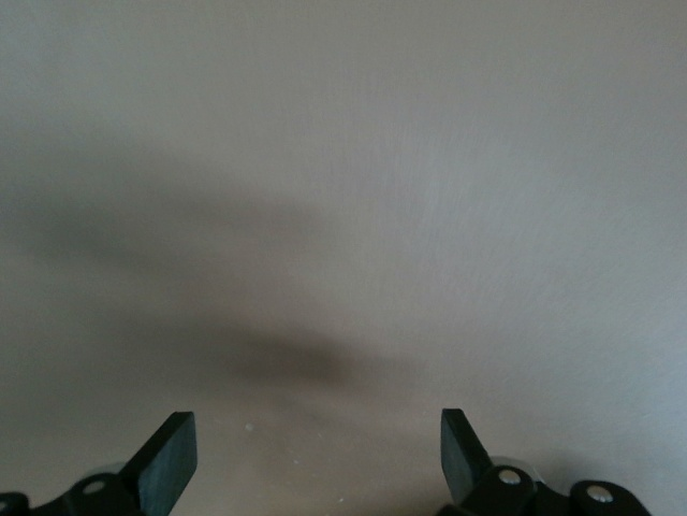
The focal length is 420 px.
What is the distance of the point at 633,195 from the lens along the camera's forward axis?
0.708 feet

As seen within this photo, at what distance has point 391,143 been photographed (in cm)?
20.0

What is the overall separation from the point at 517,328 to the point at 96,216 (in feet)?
0.715

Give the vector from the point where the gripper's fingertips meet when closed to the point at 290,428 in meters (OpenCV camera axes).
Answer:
(-0.020, 0.025, 0.055)

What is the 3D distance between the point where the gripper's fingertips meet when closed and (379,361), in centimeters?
6.1

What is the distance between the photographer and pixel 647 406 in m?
0.237

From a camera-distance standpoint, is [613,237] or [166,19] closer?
[166,19]

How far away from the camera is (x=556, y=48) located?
0.655 feet

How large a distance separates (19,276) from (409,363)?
19.4cm

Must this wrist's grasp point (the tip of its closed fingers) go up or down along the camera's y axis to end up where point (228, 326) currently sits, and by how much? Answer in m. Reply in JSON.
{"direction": "up", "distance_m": 0.031}

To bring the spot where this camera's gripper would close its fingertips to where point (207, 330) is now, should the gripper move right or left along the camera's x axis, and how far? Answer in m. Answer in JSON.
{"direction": "left", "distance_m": 0.059}

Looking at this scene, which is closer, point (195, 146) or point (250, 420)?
point (195, 146)

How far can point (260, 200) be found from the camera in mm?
198

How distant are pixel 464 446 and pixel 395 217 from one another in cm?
11.4

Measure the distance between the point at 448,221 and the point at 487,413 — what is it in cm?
10.9

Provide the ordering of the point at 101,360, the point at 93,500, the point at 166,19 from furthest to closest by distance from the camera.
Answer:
the point at 101,360
the point at 166,19
the point at 93,500

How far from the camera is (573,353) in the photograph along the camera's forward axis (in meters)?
0.227

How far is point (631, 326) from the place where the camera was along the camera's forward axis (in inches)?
8.98

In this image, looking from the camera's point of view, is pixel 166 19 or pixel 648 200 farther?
pixel 648 200

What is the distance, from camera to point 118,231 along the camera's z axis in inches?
7.66

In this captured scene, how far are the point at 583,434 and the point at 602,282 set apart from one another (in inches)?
3.51

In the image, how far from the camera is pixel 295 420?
21.9cm

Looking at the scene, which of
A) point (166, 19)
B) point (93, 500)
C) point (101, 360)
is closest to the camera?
point (93, 500)

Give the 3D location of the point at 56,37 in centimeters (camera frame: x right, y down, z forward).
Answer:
(-12.5, -9.7, 17.8)

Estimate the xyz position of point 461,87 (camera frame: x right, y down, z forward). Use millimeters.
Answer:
(55, -84, 198)

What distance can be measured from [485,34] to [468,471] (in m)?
0.187

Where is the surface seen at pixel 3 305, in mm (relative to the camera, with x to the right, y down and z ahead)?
(-162, 20, 195)
